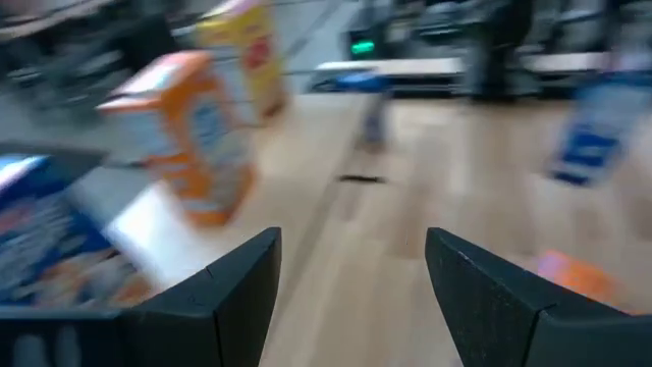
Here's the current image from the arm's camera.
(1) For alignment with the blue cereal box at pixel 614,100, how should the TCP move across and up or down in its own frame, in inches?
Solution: right: 9.6 inches and up: 1.1 inches
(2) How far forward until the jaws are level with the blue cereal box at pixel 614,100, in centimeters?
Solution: approximately 20.3 centimeters
